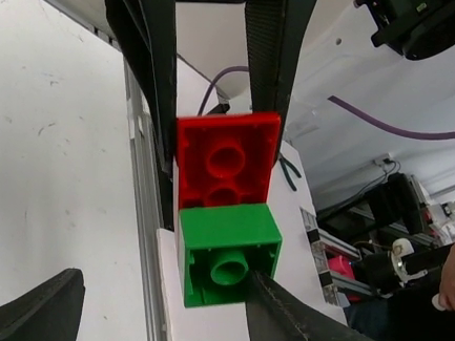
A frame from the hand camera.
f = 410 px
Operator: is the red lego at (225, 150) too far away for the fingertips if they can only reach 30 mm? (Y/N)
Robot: Y
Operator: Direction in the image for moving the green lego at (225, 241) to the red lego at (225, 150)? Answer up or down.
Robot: up
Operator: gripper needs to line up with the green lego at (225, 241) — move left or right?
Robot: right
